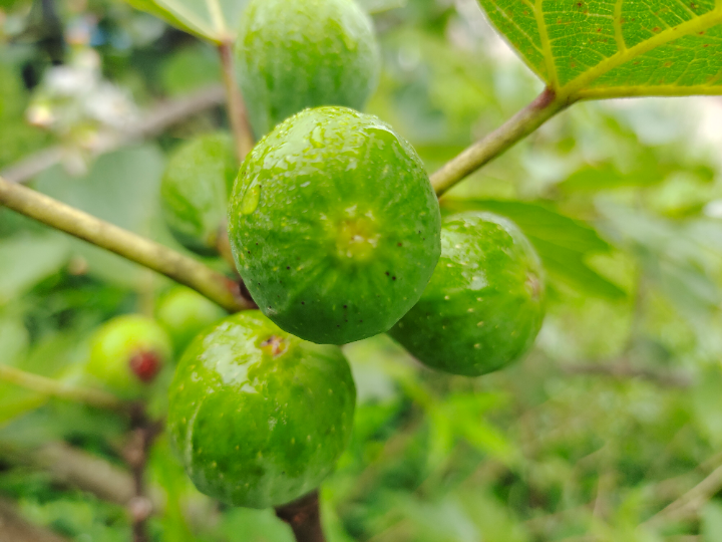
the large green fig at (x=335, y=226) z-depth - 10.3cm
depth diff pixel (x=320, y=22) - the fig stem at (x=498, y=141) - 2.6cm
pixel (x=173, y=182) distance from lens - 17.4cm
